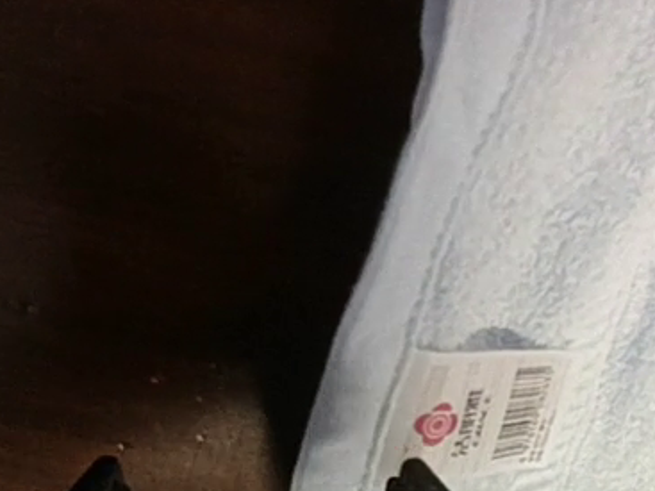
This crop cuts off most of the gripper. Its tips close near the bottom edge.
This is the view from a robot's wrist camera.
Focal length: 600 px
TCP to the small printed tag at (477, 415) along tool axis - 0.024 m
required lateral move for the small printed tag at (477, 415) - right
